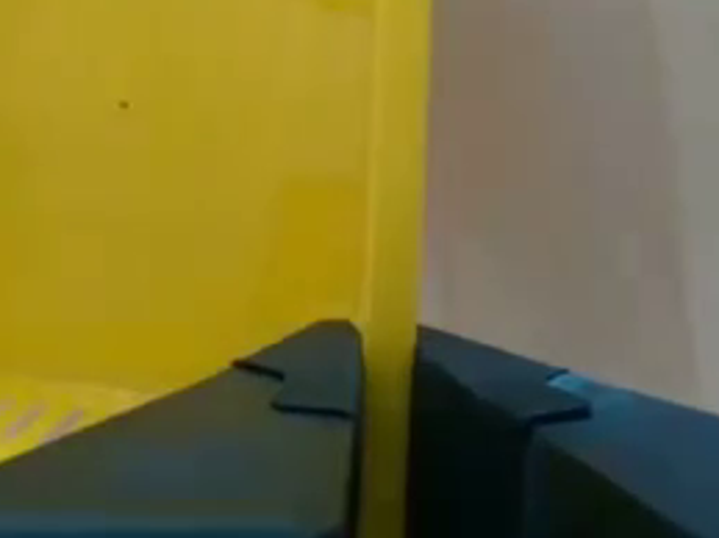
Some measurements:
**Question:** Work out how far point (181,275) is from the camera's viewpoint. (in cm) A rough figure will do. Return JSON.
**Answer:** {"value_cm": 19}

**Question:** Distance of point (453,350) from the lens, in cm? A rough figure will do. Return JSON.
**Answer:** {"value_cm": 9}

**Question:** How far is point (598,531) from where the picture was taken, in cm? A rough figure will do. Return JSON.
**Answer:** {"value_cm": 6}

**Question:** Next: point (562,336) or point (323,375), which is closer to the camera? Return JSON.
**Answer:** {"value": "point (323,375)"}

**Question:** Is point (292,167) more in the foreground than point (295,350)? Return JSON.
**Answer:** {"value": false}

